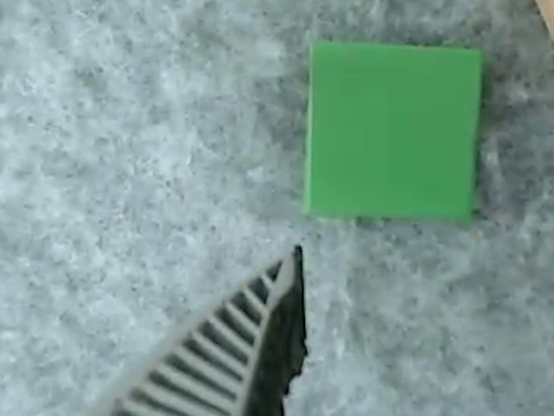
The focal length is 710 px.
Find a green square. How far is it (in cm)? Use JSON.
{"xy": [394, 131], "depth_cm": 13.5}
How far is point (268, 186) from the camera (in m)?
0.15
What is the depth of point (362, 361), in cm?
15.1
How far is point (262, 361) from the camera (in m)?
0.10
